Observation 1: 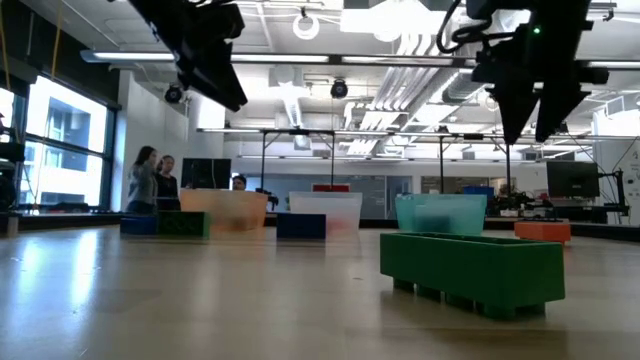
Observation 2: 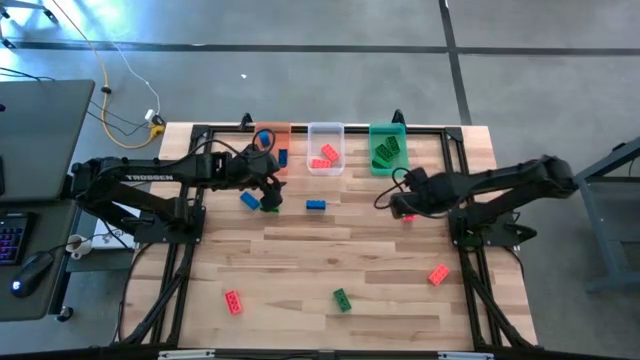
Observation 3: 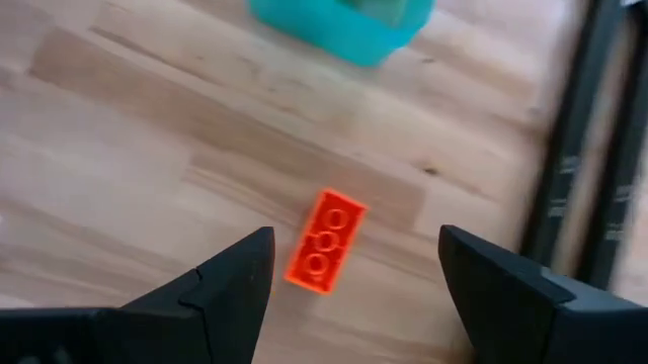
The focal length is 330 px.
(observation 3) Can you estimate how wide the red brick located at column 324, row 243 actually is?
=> The breadth of the red brick located at column 324, row 243 is about 0.034 metres.
